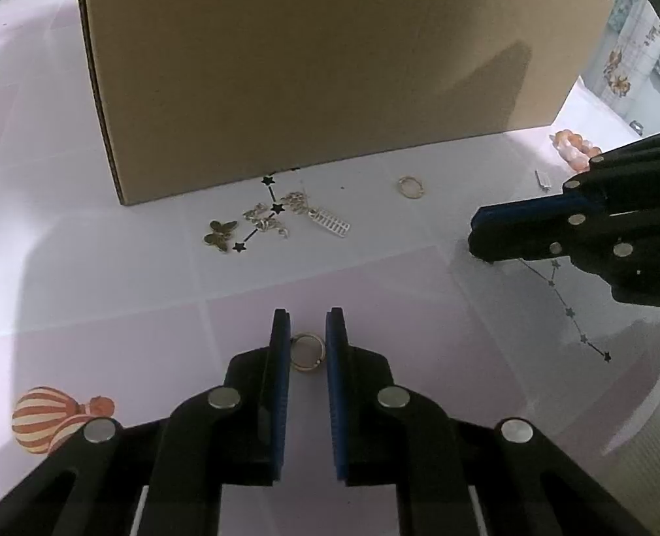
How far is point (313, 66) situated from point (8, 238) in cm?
13.9

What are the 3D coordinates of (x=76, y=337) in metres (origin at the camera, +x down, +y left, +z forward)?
(0.025, 0.082, 0.111)

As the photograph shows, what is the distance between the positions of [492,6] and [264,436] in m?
0.178

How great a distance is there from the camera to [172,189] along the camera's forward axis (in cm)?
14.9

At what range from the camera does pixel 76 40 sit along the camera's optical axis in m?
0.225

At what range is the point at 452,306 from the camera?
5.81 inches

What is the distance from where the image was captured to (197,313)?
0.414 feet

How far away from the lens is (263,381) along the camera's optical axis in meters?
0.087

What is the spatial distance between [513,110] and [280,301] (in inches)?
7.24

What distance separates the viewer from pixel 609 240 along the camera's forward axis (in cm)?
10.7

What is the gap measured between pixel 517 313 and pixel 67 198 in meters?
0.193

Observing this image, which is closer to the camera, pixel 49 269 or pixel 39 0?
pixel 49 269

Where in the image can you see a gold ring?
(307, 351)

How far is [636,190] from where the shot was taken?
0.397 feet

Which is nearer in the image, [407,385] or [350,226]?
[407,385]

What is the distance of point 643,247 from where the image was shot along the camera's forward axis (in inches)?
3.75

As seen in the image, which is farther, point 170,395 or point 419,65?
point 419,65

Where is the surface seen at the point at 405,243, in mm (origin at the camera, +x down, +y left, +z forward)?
(-10, -31, 161)
